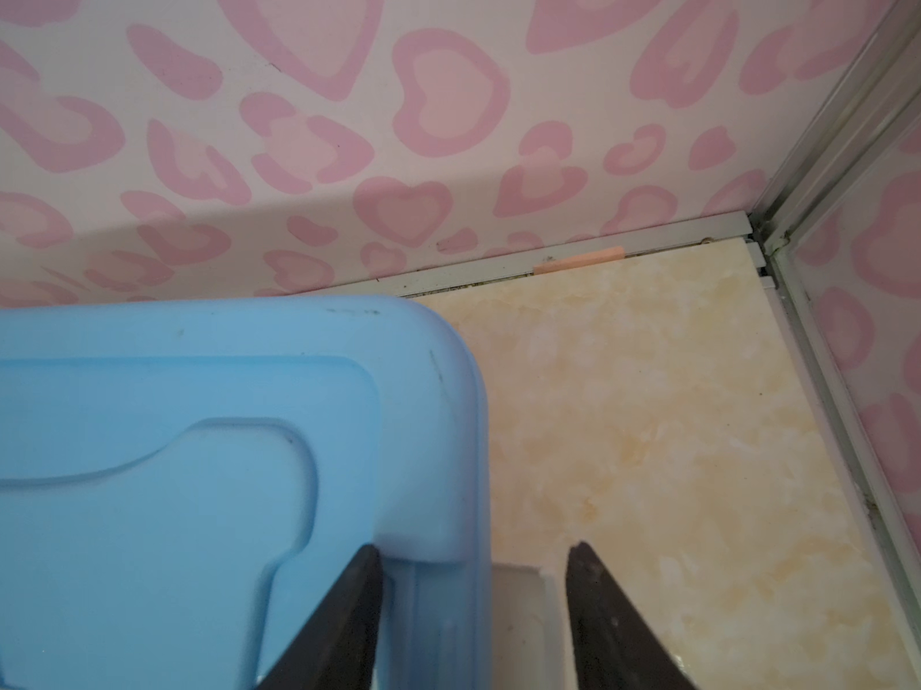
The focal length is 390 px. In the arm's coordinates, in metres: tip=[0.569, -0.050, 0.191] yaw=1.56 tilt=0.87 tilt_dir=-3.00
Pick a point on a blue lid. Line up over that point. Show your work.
Blue lid: at (170, 456)
Spot straight below the gripper: (468, 566)
Error right in the image: about -0.093 m
Error up in the image: about 0.028 m
Image right, in the arm's axes = (cos(yaw), sin(yaw)) = (cos(1.56), sin(1.56)) = (0.011, 1.000)
Image up, in the arm's axes = (-sin(yaw), cos(yaw)) = (-1.000, 0.011)
Move = error right * image right + error up * image up = -0.093 * (0.011, 1.000) + 0.028 * (-1.000, 0.011) = (-0.029, -0.093) m
New position = tip + move = (0.569, -0.050) + (-0.029, -0.093) = (0.540, -0.143) m
Distance to move = sqrt((-0.029)^2 + (-0.093)^2) = 0.097 m
Lined up before the move (within 0.02 m)? 0.097 >= 0.02, so no
